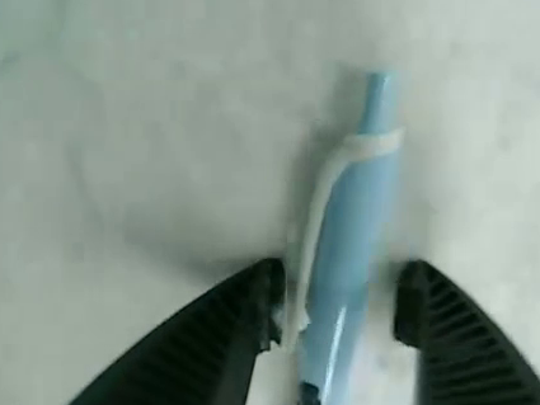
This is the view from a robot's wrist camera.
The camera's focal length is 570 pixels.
Operator: How far apart, point to point, are the pen at (358, 189) and point (195, 338)?
Robot: roughly 2.0 inches
Operator: How far apart, point to point, are point (37, 376) and point (245, 304)?
Robot: roughly 2.8 inches
Operator: How far apart, point to point, are point (122, 274) and point (315, 127)?
Robot: roughly 2.4 inches
Operator: How far apart, point to point, are point (405, 390) and point (389, 358)?
Robot: roughly 0.5 inches
Operator: At what distance from the camera does the pen at (358, 189) appear?
Robot: roughly 5.2 inches
Operator: What is the distance between the camera and point (389, 358)?
Robot: roughly 5.9 inches
Operator: From where this photo was taken, how far away is point (245, 304)?
Robot: roughly 4.6 inches
Operator: Given point (195, 338) and point (122, 274), return the one farther from the camera.
Robot: point (122, 274)
